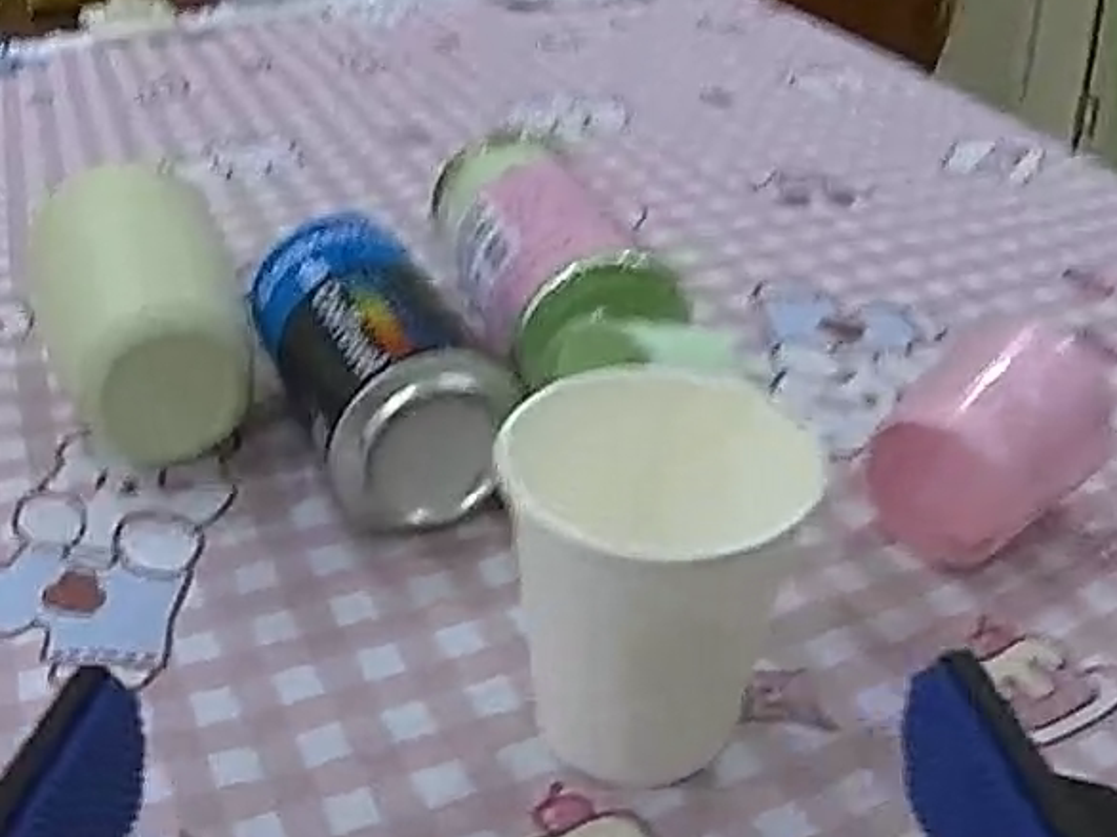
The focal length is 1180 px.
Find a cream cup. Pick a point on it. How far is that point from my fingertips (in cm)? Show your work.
Where the fingertips would meet: at (516, 674), depth ~ 13.1 cm
Cream cup: at (138, 332), depth ~ 36.0 cm
Forward = object depth - fingertip depth = 36.0 - 13.1 = 22.9 cm
Right of the fingertips ~ -12.1 cm
Down from the fingertips ~ -4.6 cm
Straight-line distance = sqrt(forward**2 + right**2 + down**2) = sqrt(22.9**2 + (-12.1)**2 + (-4.6)**2) = 26.3 cm
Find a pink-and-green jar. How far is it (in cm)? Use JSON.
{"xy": [557, 256], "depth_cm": 40.2}
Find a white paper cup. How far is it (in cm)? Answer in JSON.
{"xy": [656, 571], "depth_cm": 23.5}
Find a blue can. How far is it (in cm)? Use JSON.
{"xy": [385, 380], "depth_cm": 33.5}
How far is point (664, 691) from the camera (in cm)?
26.0
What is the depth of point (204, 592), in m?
0.34
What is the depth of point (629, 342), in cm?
35.9
